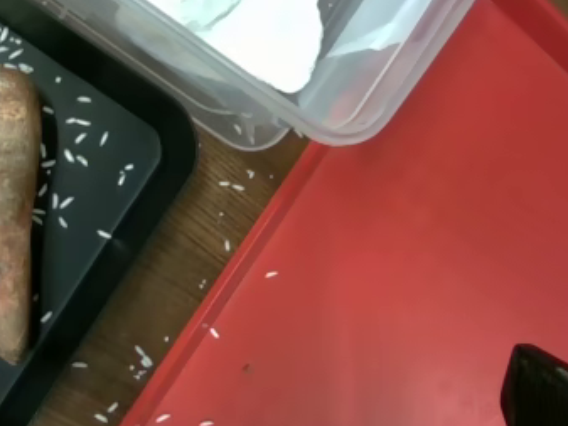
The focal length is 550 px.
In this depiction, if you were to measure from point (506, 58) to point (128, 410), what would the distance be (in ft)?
0.912

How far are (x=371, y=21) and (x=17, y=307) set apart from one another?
19.2cm

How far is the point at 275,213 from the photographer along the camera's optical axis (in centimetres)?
27.9

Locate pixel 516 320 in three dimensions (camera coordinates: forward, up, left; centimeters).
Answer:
(33.6, -6.3, -13.6)

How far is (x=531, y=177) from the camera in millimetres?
330

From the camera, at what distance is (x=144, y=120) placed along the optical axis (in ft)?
0.824

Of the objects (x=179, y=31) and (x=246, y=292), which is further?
(x=246, y=292)

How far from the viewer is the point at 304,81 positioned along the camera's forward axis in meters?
0.254

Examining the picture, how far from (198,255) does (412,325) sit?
0.418ft

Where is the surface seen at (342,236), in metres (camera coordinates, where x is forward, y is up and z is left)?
(0.293, -0.012, -0.030)

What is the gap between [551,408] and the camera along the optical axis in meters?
0.086

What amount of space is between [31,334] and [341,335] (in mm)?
156

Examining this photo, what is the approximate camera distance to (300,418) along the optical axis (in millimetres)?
296

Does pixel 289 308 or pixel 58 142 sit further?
pixel 289 308

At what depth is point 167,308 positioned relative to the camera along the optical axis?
10.55 inches

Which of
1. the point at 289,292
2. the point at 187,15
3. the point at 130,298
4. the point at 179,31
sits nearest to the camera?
the point at 179,31

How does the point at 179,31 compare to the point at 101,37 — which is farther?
the point at 101,37

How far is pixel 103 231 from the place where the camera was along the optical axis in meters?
0.252

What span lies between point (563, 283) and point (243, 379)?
203 mm

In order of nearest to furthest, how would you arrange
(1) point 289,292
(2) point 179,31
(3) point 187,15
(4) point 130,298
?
(2) point 179,31 < (3) point 187,15 < (4) point 130,298 < (1) point 289,292

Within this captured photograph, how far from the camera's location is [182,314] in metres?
0.271

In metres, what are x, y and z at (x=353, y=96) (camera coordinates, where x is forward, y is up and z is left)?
(0.197, 0.042, -0.024)

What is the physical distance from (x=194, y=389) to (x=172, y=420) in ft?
0.059
